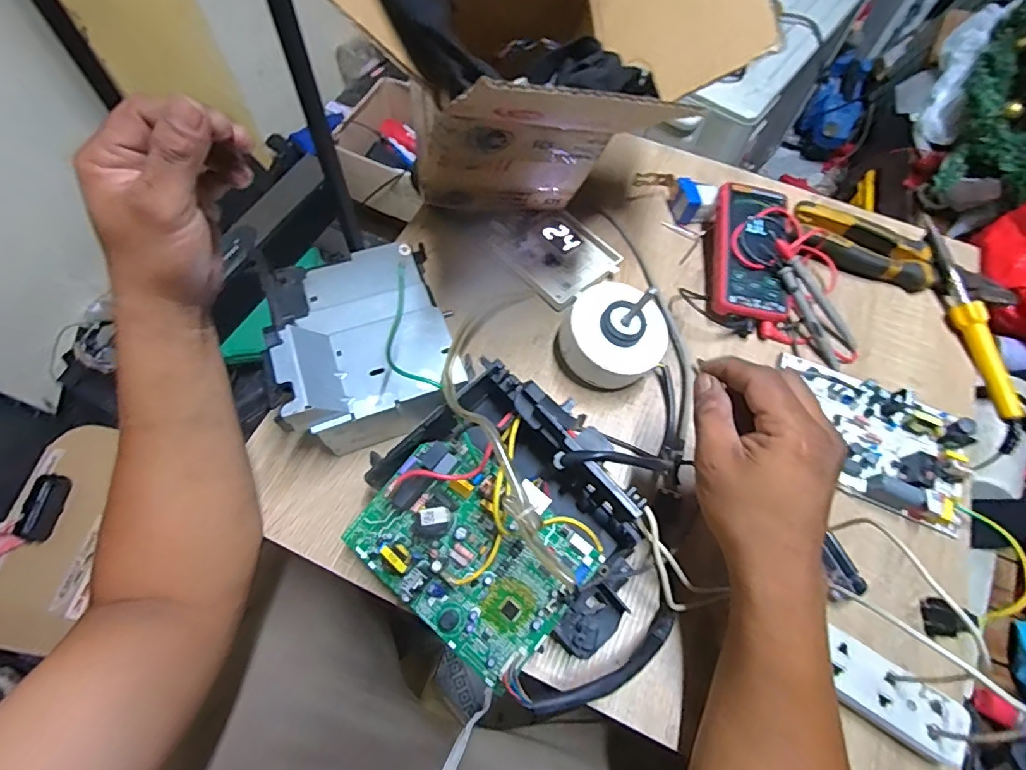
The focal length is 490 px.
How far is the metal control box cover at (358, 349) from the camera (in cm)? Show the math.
Edge pixels: (359, 251), (359, 450)
Real size across the line of sight ≈ 17.4 cm
Apparent size = 450 - 251 = 199 px
Distance from the camera = focal length · real size / apparent size = 490 · 17.4 / 199 = 42.8 cm
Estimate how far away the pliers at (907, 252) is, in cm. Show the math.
Edge pixels: (793, 214), (1016, 302)
Real size across the line of sight ≈ 25.9 cm
Apparent size = √((1016 - 793)² + (302 - 214)²) = 240 px
Distance from the camera = focal length · real size / apparent size = 490 · 25.9 / 240 = 52.9 cm
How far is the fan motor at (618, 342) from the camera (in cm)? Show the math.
Edge pixels: (555, 338), (669, 338)
Real size across the line of sight ≈ 10.2 cm
Apparent size = 669 - 555 = 114 px
Distance from the camera = focal length · real size / apparent size = 490 · 10.2 / 114 = 43.8 cm
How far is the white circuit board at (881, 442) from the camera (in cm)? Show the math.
Edge pixels: (777, 359), (974, 443)
Real size across the line of sight ≈ 19.1 cm
Apparent size = √((974 - 777)² + (443 - 359)²) = 214 px
Distance from the camera = focal length · real size / apparent size = 490 · 19.1 / 214 = 43.7 cm
